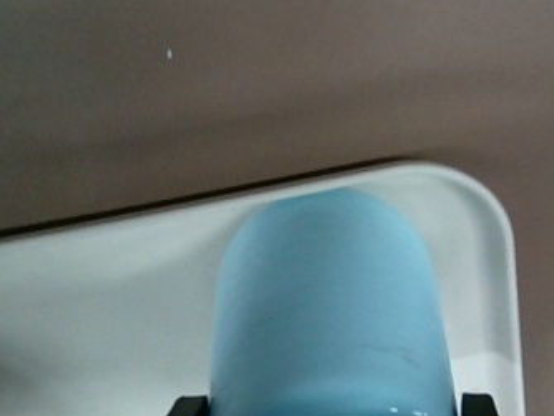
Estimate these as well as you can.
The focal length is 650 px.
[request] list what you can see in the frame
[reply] A light blue cup-like object, a white tray with a rounded corner, a brownish surface, and the dark tips of the gripper.
[request] Is the small light blue tapered cup located at (325, 381) farther from the camera than the surface at (549, 210)?
[reply] no
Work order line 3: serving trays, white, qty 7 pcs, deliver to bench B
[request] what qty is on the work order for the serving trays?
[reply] 7 pcs
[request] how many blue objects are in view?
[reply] There is one blue object.
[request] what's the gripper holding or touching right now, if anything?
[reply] It appears to have a light blue, rounded, cup-like object between its fingers.
